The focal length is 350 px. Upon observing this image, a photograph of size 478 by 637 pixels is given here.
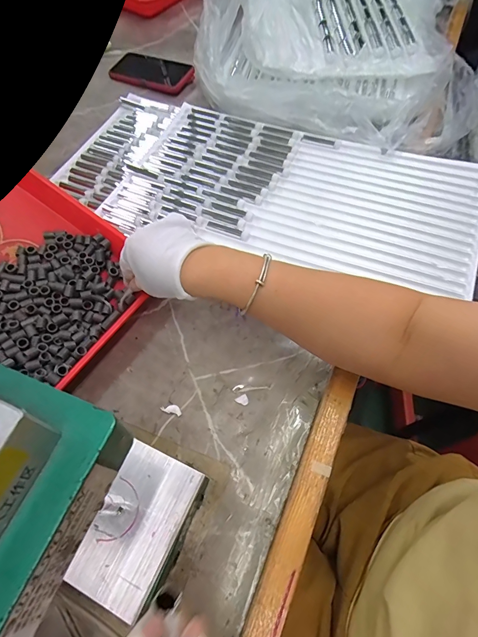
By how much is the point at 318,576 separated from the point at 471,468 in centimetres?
22.6

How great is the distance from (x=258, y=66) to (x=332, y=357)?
52.0 centimetres

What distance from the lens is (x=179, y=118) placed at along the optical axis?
62.1 cm

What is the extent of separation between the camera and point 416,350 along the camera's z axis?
290 mm

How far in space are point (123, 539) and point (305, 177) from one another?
518 millimetres

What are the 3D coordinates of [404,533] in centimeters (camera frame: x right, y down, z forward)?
(16.1, 21.1, 33.9)

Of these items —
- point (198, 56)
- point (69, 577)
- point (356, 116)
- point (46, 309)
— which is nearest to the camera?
point (69, 577)

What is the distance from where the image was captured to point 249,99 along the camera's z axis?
607mm

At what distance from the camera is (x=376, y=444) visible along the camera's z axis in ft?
1.485

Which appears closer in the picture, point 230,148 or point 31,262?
point 31,262

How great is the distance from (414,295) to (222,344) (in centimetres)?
21.2

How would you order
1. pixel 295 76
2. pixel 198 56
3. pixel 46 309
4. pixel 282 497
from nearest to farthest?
pixel 282 497, pixel 46 309, pixel 295 76, pixel 198 56

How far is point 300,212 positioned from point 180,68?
432 mm

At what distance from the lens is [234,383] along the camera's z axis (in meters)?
0.400

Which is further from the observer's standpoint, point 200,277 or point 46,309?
point 46,309

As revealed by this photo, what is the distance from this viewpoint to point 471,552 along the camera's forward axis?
21.8 centimetres

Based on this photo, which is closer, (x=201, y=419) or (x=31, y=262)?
(x=201, y=419)

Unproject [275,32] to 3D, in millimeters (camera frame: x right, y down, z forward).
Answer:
(60, -474, 620)

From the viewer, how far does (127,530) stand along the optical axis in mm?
281

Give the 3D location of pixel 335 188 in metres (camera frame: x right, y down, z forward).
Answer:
(0.140, -0.189, 0.534)

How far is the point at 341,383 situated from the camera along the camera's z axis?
0.378 meters

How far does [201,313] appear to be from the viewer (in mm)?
447

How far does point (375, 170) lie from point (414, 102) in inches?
4.34
